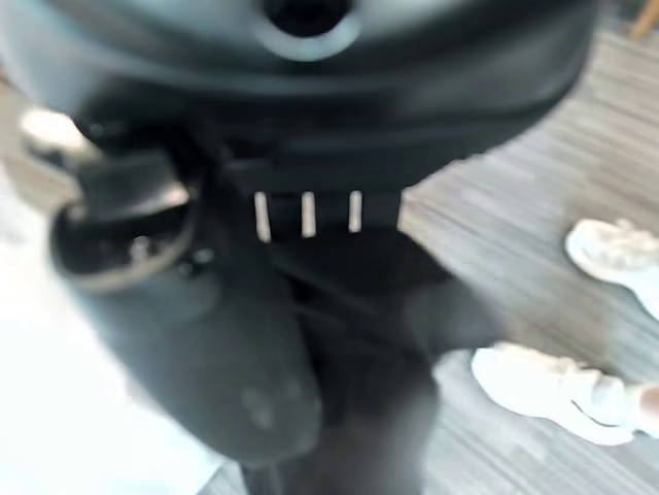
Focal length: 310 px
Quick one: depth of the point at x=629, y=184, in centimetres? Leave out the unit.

65.9

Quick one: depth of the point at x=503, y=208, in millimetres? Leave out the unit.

687

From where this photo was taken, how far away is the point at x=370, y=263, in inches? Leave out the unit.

3.6

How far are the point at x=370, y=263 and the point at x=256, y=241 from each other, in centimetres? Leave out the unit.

3.5

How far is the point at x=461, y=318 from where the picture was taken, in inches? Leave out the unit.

3.7

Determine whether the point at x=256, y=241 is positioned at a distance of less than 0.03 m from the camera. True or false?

false

